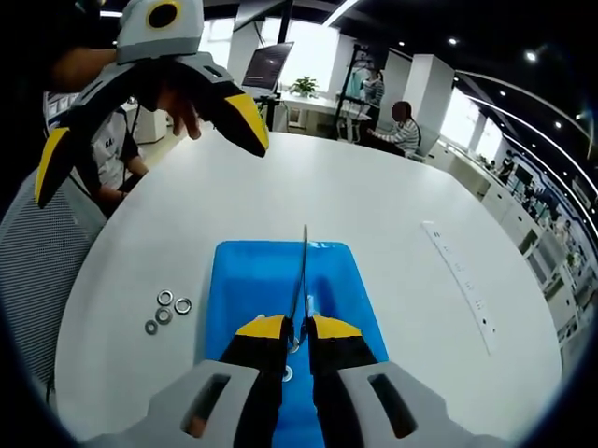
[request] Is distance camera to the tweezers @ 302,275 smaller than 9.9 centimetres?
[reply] No.
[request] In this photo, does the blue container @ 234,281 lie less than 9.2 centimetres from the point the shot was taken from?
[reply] No.
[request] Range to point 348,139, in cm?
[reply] About 207.9 centimetres.
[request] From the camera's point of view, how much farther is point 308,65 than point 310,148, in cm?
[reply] About 242.5 centimetres.
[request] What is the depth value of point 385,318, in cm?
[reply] About 18.7 centimetres.
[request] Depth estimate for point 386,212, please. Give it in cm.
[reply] About 34.9 centimetres.
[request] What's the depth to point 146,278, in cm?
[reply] About 16.7 centimetres.
